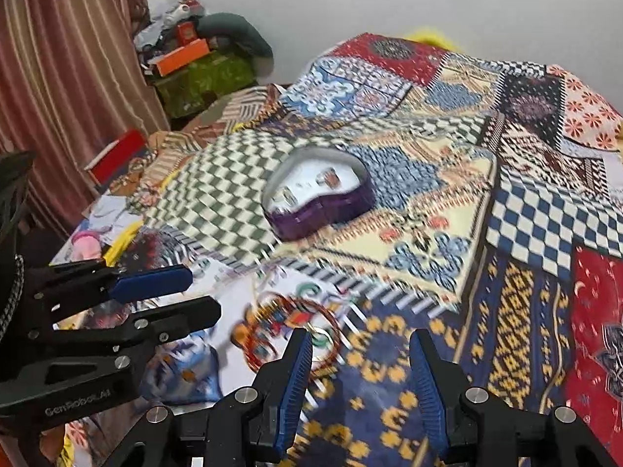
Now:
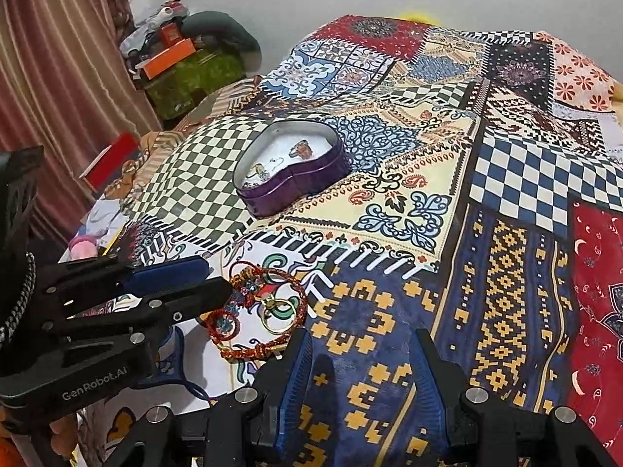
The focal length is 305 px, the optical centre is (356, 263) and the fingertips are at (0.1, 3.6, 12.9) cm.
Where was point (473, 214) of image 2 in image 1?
[489, 257]
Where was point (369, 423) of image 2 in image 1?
[402, 441]
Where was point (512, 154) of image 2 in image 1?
[526, 200]
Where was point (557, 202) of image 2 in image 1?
[562, 247]
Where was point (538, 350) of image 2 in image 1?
[539, 383]
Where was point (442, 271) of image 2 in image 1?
[462, 310]
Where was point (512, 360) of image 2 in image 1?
[518, 390]
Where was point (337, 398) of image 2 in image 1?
[372, 420]
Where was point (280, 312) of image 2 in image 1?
[317, 340]
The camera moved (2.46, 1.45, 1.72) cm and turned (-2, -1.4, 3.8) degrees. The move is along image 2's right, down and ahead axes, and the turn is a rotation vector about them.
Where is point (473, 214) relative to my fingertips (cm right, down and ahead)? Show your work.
Same point in image 1: (489, 257)
Lens distortion: too large to triangulate
Depth by eye ~ 19.2 cm
Right of the camera ~ 7.9 cm
Down from the camera ~ -3.3 cm
Offset = (right, down, depth) - fingertips = (7.9, -3.3, 19.2) - (0.1, 3.6, 12.9) = (7.8, -6.9, 6.3) cm
Between the fingers? no
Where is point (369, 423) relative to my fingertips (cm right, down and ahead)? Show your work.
Same point in image 1: (402, 441)
Lens distortion: too large to triangulate
Depth by eye ~ 11.0 cm
Right of the camera ~ 0.5 cm
Down from the camera ~ 6.4 cm
Offset = (right, down, depth) - fingertips = (0.5, 6.4, 11.0) - (0.1, 3.6, 12.9) = (0.4, 2.8, -1.9) cm
Between the fingers? no
